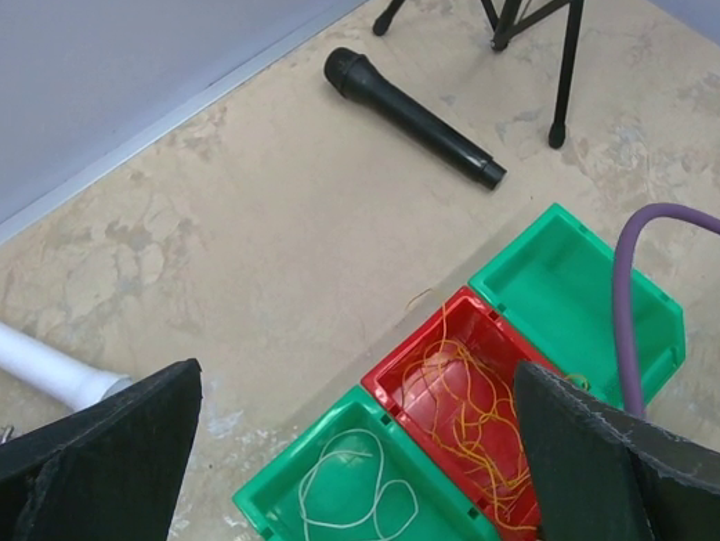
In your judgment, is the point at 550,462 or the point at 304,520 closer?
the point at 550,462

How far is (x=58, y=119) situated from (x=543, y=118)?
512 millimetres

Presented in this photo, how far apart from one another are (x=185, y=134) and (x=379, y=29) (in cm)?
26.5

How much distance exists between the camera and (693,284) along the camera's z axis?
0.534 metres

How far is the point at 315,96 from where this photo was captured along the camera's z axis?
0.623 metres

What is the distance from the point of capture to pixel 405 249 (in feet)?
1.778

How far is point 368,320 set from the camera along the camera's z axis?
20.04 inches

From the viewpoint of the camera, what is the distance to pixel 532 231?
0.463 m

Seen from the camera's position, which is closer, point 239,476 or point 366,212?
point 239,476

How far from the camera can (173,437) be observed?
12.9cm

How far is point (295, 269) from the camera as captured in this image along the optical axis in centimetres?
52.9

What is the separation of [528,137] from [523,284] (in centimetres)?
18.6

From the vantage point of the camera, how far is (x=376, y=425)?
39.7 centimetres

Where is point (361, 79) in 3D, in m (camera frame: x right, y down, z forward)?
(0.002, -0.205, 0.584)

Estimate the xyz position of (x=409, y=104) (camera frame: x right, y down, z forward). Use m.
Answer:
(0.053, -0.177, 0.577)

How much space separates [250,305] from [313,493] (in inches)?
7.04

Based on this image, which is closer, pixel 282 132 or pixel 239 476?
pixel 239 476

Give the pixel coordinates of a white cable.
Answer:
(348, 496)
